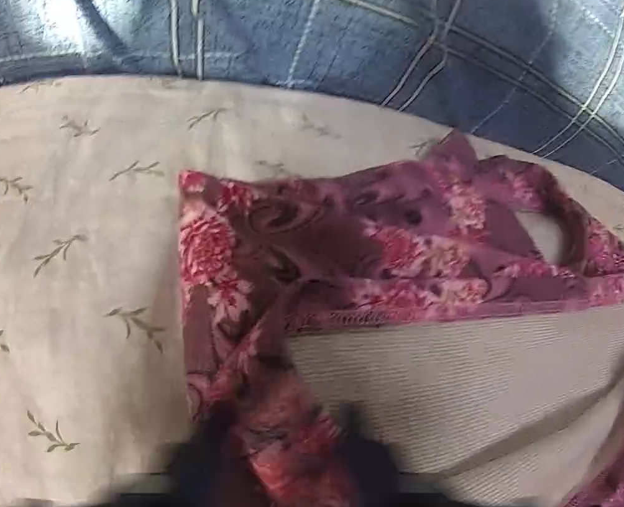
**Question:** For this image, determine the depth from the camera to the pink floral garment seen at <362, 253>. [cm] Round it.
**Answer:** 17 cm

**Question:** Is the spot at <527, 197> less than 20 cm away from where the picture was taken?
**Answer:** No

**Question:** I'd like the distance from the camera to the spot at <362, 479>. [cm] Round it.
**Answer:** 8 cm

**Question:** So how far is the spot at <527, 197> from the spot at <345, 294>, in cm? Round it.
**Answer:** 17 cm

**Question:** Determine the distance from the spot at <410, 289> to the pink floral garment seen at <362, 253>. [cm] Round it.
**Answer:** 3 cm

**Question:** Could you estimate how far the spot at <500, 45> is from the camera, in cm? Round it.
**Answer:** 18 cm

